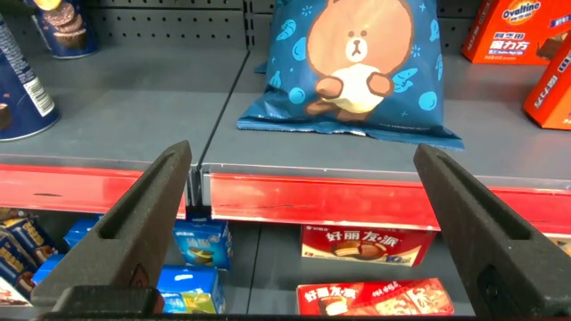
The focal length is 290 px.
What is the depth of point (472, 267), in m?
0.085
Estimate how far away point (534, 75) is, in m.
0.396
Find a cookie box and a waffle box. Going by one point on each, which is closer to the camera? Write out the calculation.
Cookie box: at (387, 298), depth ≈ 46.6 cm
Waffle box: at (376, 245), depth ≈ 59.3 cm
Depths: 46.6 < 59.3
Answer: cookie box
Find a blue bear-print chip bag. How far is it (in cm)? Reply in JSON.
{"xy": [353, 69], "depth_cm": 24.9}
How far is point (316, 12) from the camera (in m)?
0.251
